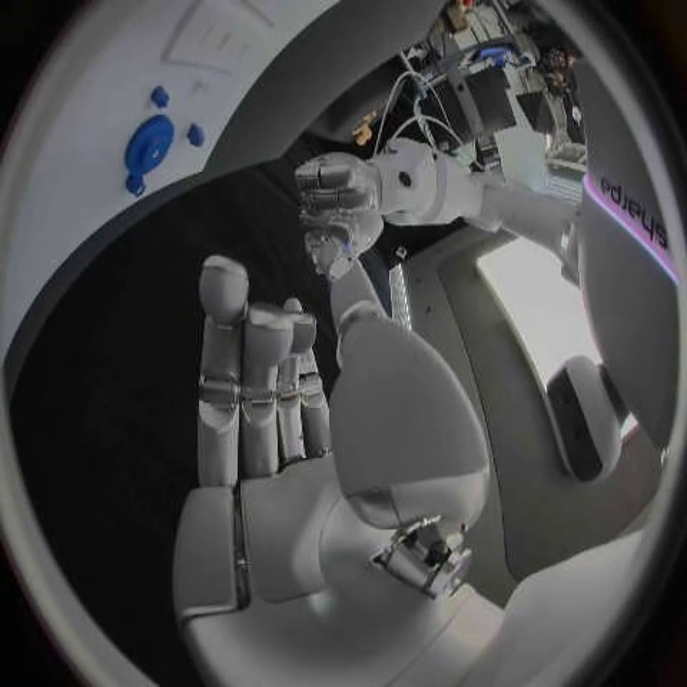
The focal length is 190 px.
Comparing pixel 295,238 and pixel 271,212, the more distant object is pixel 295,238.
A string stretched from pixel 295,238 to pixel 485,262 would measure 194.8 cm.
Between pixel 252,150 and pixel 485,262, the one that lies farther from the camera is pixel 485,262.
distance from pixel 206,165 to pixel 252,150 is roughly 16.2 cm
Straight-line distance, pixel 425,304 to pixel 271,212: 185.4 cm.
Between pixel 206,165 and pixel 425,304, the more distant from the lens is pixel 425,304.
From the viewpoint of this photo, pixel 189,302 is 52.7 cm away.
